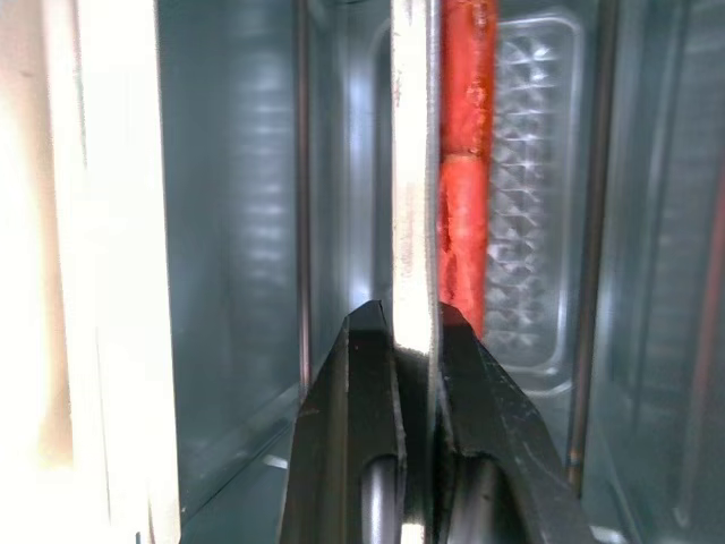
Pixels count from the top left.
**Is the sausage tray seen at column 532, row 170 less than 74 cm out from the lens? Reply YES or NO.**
YES

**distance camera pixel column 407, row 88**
The photo places pixel column 407, row 88 at a depth of 6.8 cm.

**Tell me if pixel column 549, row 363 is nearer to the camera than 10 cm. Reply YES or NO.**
NO

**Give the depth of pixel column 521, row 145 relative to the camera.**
Relative to the camera, pixel column 521, row 145 sits at a depth of 30.1 cm.

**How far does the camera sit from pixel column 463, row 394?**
The camera is separated from pixel column 463, row 394 by 6.6 cm.

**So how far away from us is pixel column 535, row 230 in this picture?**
In camera coordinates, pixel column 535, row 230 has a depth of 30.5 cm.

